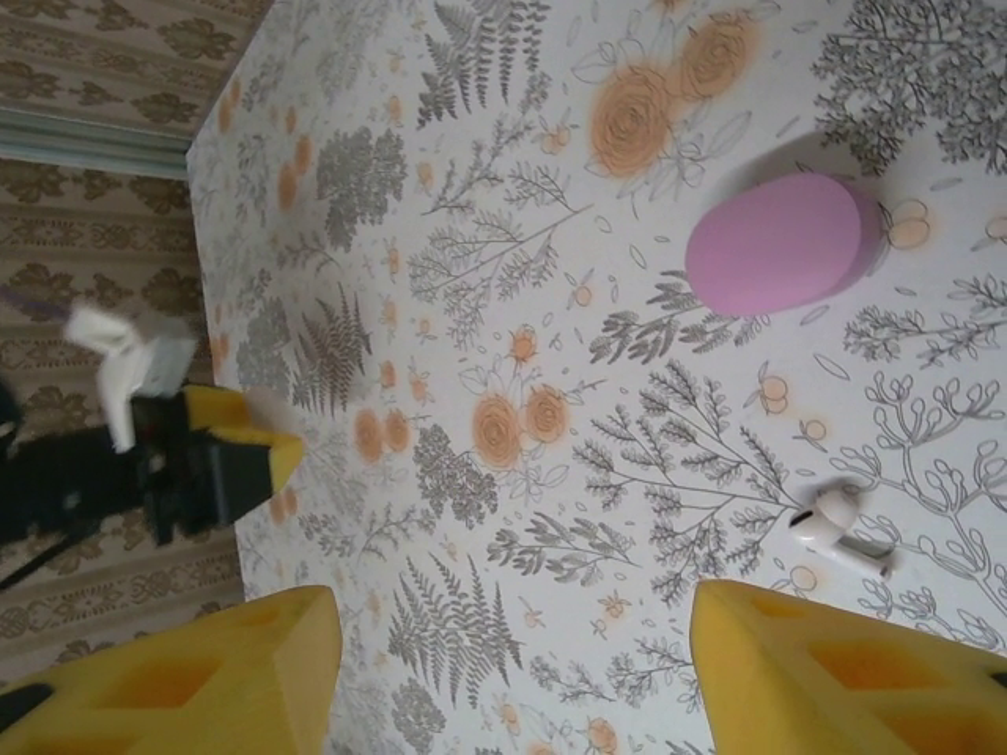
Would a 2cm slot accommodate the pink case widthwise? Answer: no
The pink case — depth in cm? Reply in plain English. Answer: The pink case has a depth from the camera of 19.3cm.
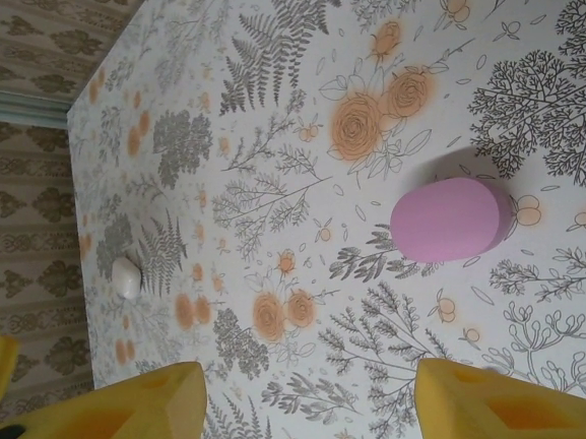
Would a 10cm slot accommodate the closed pink charging case at (450, 221) widthwise? Answer: yes
The closed pink charging case at (450, 221) — depth in cm? Reply in plain English. Answer: The closed pink charging case at (450, 221) has a depth from the camera of 19.6cm.
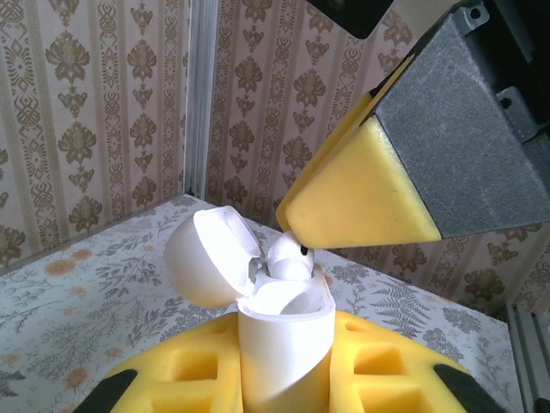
The little white earbud — depth in cm? Reply in plain English. Answer: The little white earbud has a depth from the camera of 9.2cm.
